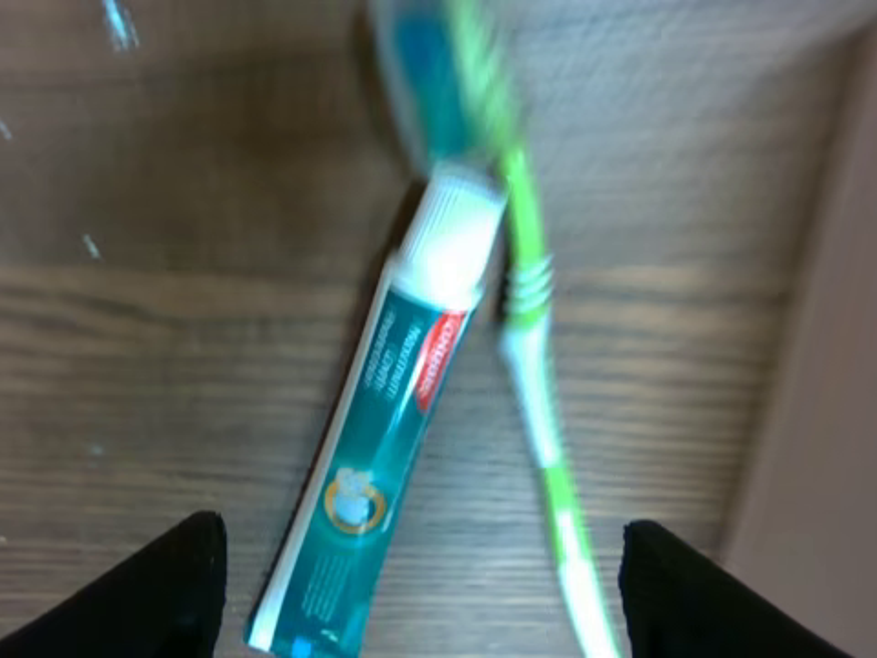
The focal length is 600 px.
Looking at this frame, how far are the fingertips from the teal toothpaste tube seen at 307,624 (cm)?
9.0 centimeters
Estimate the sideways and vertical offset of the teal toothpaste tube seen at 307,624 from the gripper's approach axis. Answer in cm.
left 3.3 centimeters / down 7.3 centimeters
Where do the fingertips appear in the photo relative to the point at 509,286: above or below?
below
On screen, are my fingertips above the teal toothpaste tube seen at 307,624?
yes
